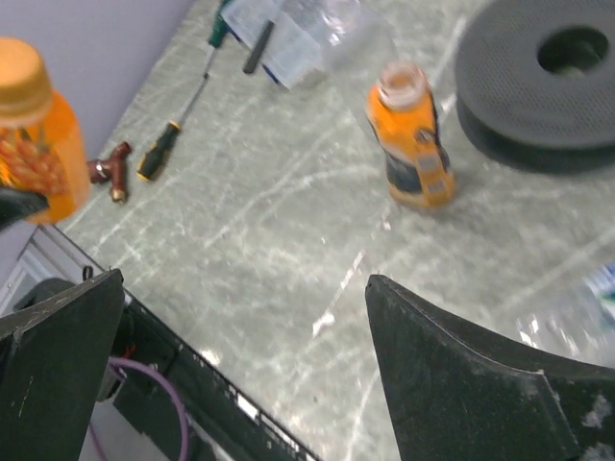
[request] which way to nudge the arm for the stubby bottle at (26, 144), left or right
[reply] Left.
[request] Ignoring left-right and up-down, how far ahead of the fingers along the approach axis is the stubby bottle at (26, 144)?
[reply] 4.1 inches.
